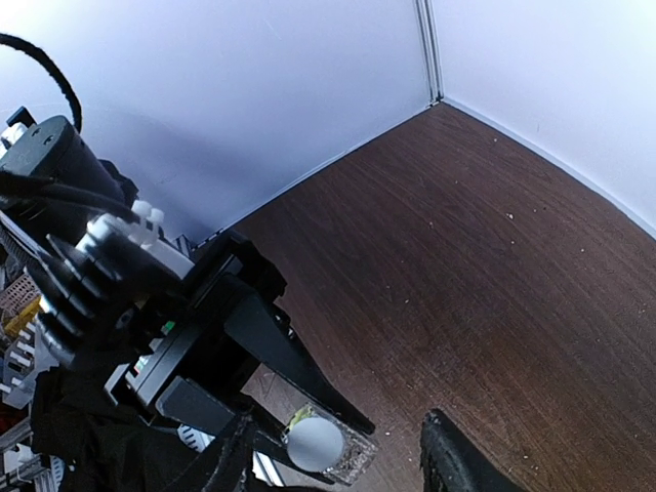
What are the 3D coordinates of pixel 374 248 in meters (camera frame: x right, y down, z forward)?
(0.070, 0.008, 0.581)

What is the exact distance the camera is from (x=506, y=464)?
329 mm

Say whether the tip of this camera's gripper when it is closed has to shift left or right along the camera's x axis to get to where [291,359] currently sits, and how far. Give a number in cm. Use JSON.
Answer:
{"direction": "left", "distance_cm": 1.8}

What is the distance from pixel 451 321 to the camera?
1.535 ft

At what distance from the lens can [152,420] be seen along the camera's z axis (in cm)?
13.2

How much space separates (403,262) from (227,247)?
426 millimetres

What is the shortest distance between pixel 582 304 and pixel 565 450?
0.694ft

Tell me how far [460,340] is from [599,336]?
210mm

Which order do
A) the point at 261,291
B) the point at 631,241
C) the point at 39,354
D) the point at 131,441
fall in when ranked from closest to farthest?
the point at 261,291, the point at 131,441, the point at 631,241, the point at 39,354

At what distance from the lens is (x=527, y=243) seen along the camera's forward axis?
0.504 meters

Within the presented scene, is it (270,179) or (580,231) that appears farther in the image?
(270,179)

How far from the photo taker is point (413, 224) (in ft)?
1.930

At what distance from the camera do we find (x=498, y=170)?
61.1 centimetres

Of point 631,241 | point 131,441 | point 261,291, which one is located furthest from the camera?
point 631,241

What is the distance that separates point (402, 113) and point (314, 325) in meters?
0.591

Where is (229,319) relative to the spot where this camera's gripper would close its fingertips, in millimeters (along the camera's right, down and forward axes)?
(-44, -24, 43)

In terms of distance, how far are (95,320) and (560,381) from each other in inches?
19.41

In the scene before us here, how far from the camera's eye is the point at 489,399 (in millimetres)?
387

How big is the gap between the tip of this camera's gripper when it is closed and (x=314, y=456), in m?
0.026

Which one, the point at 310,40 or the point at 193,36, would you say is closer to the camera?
the point at 193,36

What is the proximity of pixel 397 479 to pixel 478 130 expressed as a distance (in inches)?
26.86

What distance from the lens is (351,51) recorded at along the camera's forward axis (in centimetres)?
66.6

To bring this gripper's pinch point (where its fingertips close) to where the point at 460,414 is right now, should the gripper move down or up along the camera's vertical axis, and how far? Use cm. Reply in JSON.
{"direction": "down", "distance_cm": 16.3}

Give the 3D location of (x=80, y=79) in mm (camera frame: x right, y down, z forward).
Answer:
(-423, -275, 430)

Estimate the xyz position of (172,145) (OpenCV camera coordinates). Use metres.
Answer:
(-0.305, -0.188, 0.597)

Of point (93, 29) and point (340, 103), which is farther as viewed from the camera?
point (340, 103)

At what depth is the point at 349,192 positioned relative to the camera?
2.237 feet
